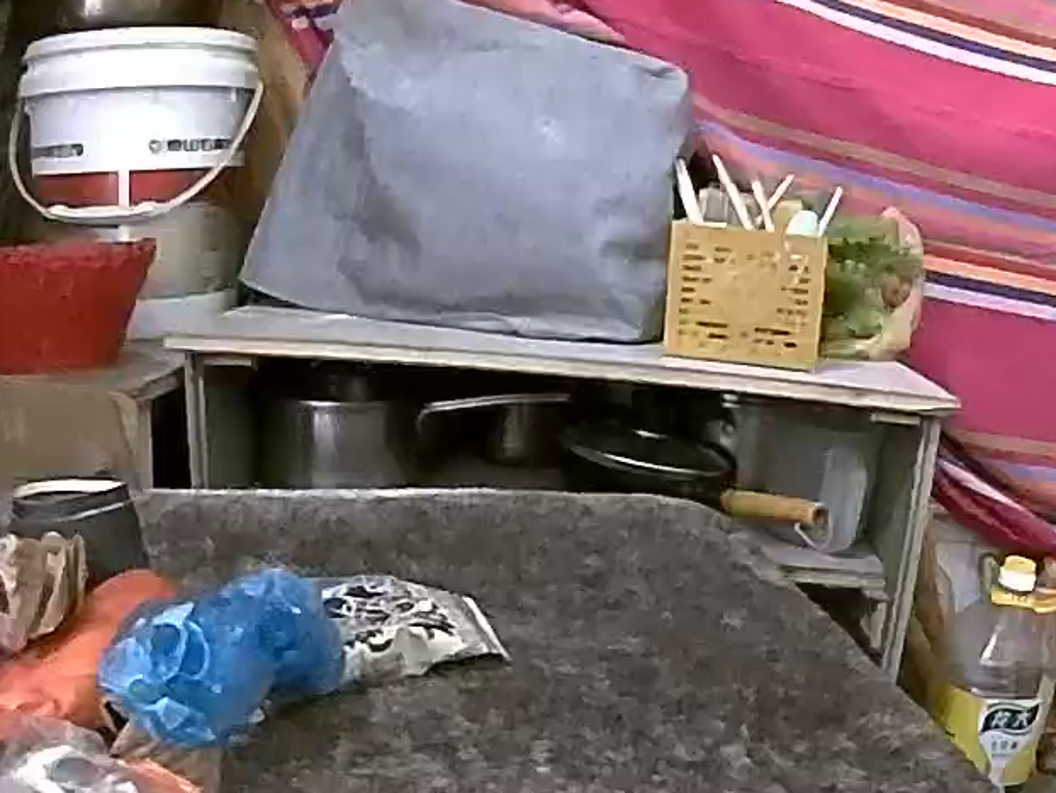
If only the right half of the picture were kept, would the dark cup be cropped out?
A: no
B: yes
B
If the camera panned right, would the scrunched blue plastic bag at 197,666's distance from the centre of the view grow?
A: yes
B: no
A
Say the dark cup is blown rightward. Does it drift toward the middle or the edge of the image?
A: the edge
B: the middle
B
